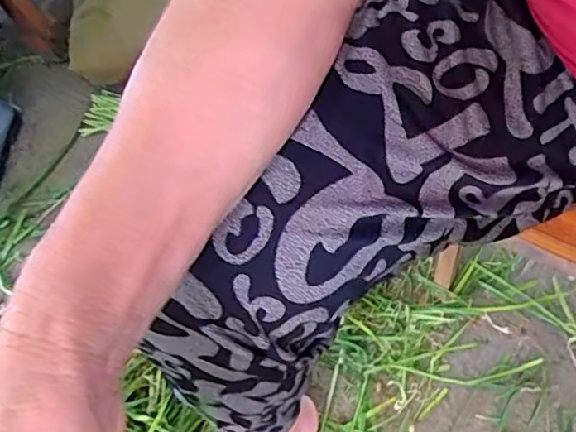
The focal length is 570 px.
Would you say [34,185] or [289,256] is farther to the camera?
[34,185]

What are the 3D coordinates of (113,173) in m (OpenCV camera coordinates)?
(-0.067, -0.017, 0.243)

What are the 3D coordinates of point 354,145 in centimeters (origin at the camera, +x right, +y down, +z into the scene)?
(3.6, -3.7, 29.4)

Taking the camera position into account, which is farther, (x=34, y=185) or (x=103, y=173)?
(x=34, y=185)

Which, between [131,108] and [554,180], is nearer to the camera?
[131,108]

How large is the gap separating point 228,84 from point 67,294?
107mm

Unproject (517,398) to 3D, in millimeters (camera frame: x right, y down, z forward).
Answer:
(271, 214, 633)

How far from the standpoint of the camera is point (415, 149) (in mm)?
299

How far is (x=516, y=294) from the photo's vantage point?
2.251 feet

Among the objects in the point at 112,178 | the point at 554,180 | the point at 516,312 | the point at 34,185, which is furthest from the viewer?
the point at 34,185

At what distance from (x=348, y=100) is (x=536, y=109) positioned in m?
0.120

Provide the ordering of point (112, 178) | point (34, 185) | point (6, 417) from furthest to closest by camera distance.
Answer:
point (34, 185), point (112, 178), point (6, 417)

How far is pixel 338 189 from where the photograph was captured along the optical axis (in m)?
0.287

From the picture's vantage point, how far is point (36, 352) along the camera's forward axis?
0.209 meters

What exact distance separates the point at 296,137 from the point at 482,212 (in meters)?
0.127

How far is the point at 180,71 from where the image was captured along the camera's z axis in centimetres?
26.0

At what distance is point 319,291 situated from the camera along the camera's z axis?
0.997 feet

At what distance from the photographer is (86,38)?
938 millimetres

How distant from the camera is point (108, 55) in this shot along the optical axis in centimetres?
93.0

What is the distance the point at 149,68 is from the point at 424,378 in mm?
531

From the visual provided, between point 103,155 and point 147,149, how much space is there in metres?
0.019

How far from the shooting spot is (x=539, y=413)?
0.623 metres

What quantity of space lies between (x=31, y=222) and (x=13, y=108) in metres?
0.195
